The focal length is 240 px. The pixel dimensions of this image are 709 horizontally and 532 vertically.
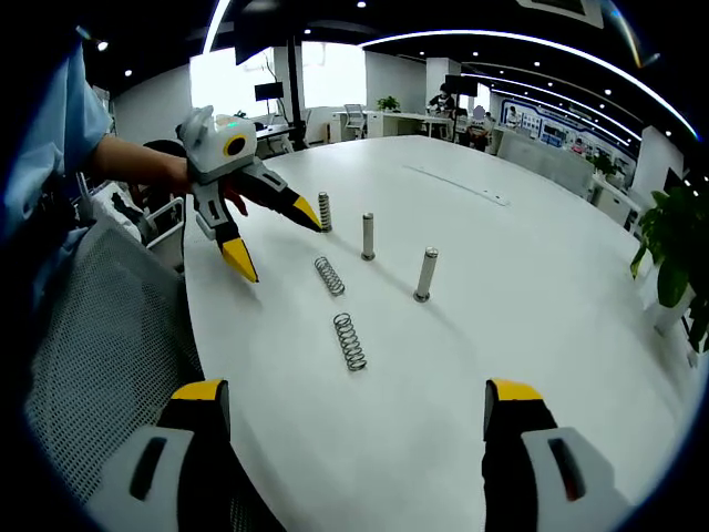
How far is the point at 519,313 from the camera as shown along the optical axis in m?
0.210

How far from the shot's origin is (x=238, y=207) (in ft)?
0.975

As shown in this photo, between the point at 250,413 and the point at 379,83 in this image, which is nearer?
the point at 250,413

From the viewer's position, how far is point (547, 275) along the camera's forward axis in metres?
0.253

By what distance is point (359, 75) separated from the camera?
3.596 metres

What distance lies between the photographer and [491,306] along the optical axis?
8.66 inches

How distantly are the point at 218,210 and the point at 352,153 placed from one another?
2.050 ft

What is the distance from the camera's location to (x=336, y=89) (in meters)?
3.604

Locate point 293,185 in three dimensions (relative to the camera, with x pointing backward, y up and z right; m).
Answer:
(-0.490, 0.201, -0.148)

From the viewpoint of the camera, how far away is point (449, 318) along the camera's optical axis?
0.212 meters

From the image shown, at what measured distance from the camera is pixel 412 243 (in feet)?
1.009

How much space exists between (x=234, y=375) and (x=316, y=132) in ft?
16.191

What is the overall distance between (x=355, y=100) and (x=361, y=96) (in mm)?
183

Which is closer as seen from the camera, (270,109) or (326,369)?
(326,369)

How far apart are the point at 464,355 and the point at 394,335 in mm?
66

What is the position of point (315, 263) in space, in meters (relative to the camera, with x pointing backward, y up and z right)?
(-0.271, 0.013, -0.051)

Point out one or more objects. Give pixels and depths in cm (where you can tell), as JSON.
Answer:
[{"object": "springs", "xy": [328, 274], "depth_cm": 25.4}, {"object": "mesh chair", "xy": [106, 331]}]

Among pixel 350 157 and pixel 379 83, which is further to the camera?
pixel 379 83
